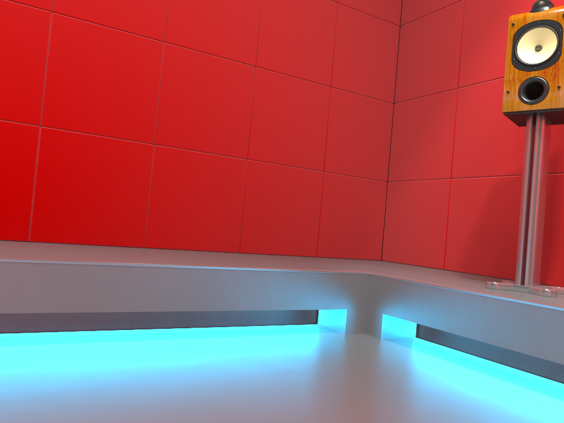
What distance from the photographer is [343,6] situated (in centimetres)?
297

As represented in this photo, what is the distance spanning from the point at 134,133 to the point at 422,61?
5.75 feet

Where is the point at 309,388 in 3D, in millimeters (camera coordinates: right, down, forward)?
(71, 454, 1278)

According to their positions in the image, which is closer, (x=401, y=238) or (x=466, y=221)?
(x=466, y=221)

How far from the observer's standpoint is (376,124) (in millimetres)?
3116

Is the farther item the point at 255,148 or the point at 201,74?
the point at 255,148

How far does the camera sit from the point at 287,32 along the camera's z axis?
2.78 m

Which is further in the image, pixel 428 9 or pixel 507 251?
pixel 428 9

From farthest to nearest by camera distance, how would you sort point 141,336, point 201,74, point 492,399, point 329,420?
point 201,74 > point 141,336 > point 492,399 > point 329,420

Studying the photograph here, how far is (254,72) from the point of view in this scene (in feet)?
8.77

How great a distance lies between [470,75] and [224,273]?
5.95 ft

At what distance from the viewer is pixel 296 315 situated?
2124mm

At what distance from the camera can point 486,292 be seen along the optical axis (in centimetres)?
160

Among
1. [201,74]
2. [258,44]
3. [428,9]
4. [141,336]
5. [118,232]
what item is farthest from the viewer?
[428,9]

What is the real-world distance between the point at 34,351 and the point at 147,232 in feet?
3.41

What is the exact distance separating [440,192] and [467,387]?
61.2 inches

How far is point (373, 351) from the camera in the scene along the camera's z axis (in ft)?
5.74

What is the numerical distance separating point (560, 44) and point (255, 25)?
1511mm

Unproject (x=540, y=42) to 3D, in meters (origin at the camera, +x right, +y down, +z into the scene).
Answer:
(0.92, -0.60, 1.79)

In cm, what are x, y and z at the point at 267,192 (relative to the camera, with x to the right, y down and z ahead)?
(-8, -11, 273)

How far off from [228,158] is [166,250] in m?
0.58

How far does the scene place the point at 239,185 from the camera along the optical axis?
2.64 metres

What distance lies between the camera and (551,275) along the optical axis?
2.21 m
